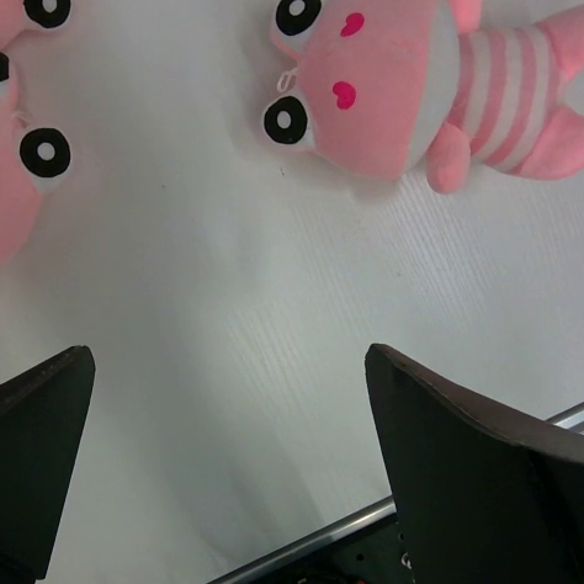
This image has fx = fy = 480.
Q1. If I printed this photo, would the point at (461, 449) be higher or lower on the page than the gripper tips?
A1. lower

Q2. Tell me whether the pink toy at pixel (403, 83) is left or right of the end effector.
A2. right

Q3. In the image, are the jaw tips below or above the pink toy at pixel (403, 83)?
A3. below

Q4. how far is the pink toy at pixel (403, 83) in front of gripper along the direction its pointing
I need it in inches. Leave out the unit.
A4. 7.0

